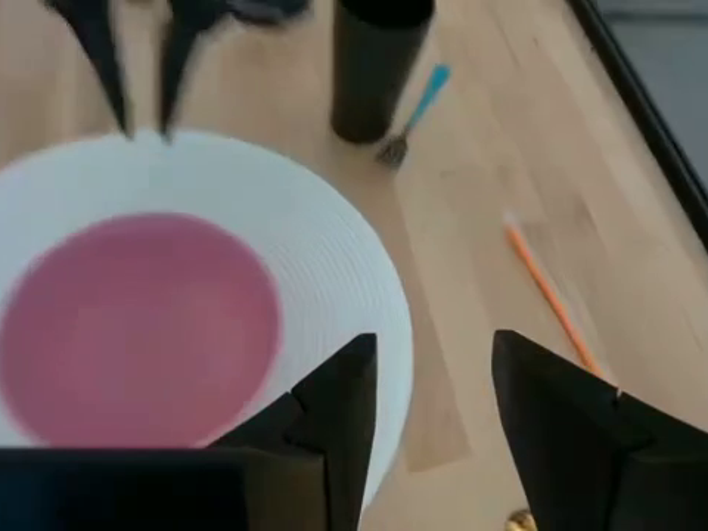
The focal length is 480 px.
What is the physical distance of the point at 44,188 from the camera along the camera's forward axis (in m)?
0.378

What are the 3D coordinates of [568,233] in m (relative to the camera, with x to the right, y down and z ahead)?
(0.200, -0.030, 0.431)

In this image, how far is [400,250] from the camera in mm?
399

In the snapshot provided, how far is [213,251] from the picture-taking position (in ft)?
1.001

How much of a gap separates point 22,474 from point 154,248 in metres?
0.293

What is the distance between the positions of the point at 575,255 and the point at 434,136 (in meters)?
0.175

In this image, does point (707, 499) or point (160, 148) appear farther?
point (160, 148)

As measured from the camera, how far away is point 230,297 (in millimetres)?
312

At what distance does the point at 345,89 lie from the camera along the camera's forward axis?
15.32 inches

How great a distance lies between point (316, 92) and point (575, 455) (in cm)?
44.9

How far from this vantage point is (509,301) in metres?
0.391

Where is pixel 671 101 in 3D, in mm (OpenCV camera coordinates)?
(1367, -708, 1945)

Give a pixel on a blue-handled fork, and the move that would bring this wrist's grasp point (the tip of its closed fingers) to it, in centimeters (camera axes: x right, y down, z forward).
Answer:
(413,115), offset (4.1, -16.6, 35.8)

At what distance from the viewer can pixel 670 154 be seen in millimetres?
480

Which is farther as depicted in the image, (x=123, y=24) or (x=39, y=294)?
(x=123, y=24)

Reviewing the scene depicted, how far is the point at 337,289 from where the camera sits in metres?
0.372

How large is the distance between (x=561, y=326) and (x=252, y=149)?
0.303 m

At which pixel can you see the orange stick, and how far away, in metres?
(547, 297), 0.396 metres

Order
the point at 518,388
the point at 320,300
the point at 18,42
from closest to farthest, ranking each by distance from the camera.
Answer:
the point at 518,388 → the point at 320,300 → the point at 18,42
